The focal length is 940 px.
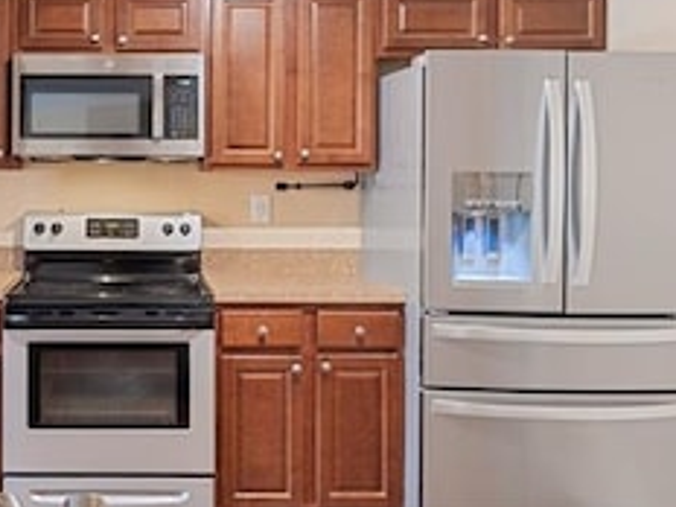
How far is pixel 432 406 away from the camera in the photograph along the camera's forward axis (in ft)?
11.0

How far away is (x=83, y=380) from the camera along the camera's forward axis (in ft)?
10.7

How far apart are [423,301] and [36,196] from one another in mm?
1663

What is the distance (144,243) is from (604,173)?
1.70 metres

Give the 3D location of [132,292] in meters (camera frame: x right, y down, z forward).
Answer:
(-0.78, 0.15, 3.47)

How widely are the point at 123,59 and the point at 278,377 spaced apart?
133 centimetres

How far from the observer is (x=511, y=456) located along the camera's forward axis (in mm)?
3383

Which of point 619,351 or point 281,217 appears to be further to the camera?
point 281,217

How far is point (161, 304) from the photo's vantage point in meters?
3.32

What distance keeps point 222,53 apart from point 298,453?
1.54m

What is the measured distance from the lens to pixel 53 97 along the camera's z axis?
11.3 ft

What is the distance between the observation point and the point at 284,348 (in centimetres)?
348

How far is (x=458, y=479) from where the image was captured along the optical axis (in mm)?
3373

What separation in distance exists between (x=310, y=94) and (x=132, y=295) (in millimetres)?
1063

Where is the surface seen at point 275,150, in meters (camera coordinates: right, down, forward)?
(-0.26, -0.41, 3.71)

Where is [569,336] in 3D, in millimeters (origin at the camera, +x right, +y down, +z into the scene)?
(741, 262, 3358)

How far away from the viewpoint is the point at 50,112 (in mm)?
3450

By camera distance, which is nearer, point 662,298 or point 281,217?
point 662,298

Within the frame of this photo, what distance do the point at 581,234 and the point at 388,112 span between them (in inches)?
32.8

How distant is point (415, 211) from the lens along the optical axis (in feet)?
10.9
